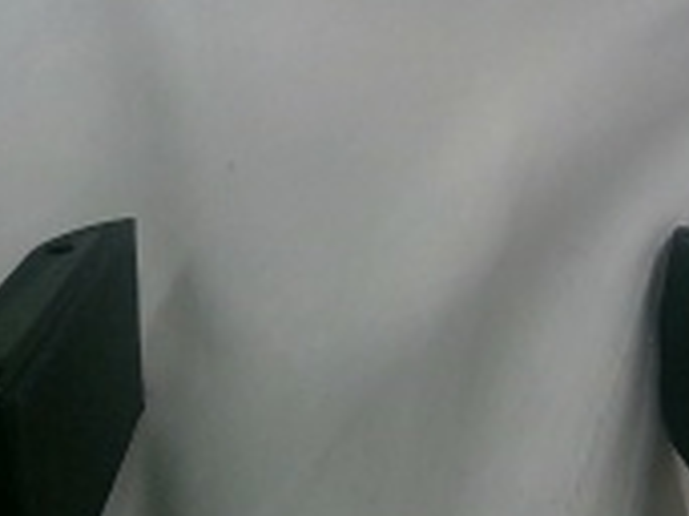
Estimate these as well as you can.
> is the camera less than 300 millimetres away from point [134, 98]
Yes
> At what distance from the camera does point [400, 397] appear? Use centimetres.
9.2 centimetres
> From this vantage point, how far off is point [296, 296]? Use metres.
0.096 metres
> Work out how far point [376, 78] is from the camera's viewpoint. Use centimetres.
11.4 centimetres
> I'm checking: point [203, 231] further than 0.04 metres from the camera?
Yes
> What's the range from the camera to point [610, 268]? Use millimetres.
99 millimetres
